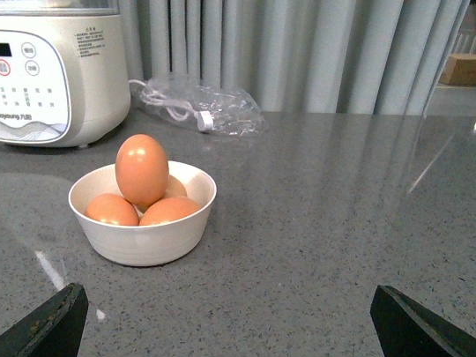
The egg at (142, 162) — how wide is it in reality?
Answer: 4.0cm
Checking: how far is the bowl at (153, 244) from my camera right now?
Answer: 25.2cm
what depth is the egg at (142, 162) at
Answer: 26.3cm
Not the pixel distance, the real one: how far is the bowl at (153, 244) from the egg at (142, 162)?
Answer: 6.2cm
